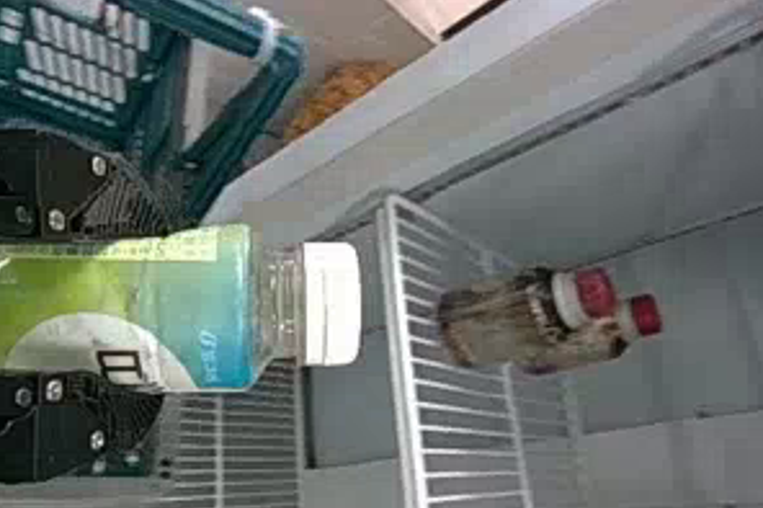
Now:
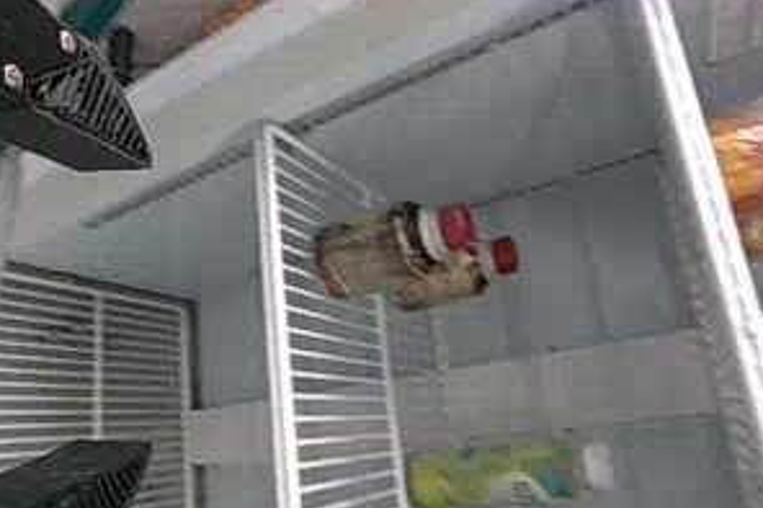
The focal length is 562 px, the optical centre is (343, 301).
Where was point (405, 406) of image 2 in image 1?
[539, 479]
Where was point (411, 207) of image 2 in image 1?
[543, 273]
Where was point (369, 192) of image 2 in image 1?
[487, 250]
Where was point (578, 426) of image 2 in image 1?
[742, 504]
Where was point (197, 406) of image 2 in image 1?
[311, 465]
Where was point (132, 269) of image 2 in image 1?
hidden
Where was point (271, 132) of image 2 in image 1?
[394, 202]
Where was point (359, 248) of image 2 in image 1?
[488, 317]
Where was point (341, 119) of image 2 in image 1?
[463, 184]
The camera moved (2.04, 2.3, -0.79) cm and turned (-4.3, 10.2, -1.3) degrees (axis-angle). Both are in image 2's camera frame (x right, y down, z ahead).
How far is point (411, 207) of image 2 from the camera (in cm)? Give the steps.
In image 1: (543, 273)
Lens distortion: small
Without the rotation = (543, 273) rotated by (4.3, -10.2, 1.3) degrees = (438, 236)
Shift in y = 236 − 207 = 29 px
Pixels from centre = 236 − 301 = -65 px
Depth = (focal length × move down − pixels from centre × move ahead) / shift = (562 × 2.3 − (-65) × (-0.79)) / 29 = (1292.6 − 51.35) / 29 = 1241.25 / 29 = 42.8 cm
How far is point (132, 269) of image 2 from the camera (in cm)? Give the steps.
In image 1: hidden, so can't triangulate
Depth ≈ 78.1 cm
